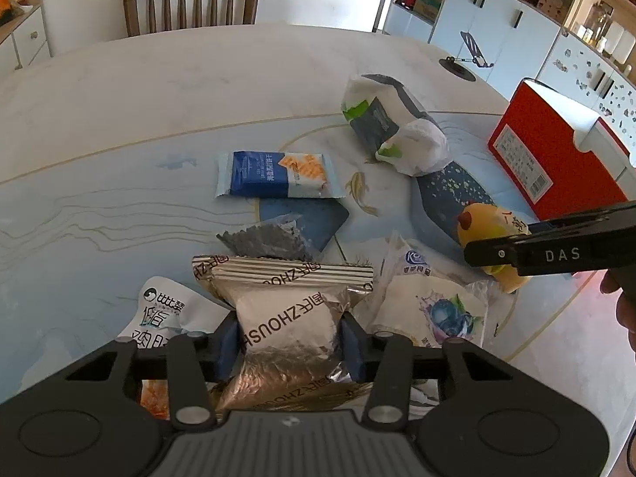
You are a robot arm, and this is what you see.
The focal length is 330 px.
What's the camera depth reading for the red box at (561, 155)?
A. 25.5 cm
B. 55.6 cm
A
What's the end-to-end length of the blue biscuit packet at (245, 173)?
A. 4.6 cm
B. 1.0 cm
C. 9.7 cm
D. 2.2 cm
C
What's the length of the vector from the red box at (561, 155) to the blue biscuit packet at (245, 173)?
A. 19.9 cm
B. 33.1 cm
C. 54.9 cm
B
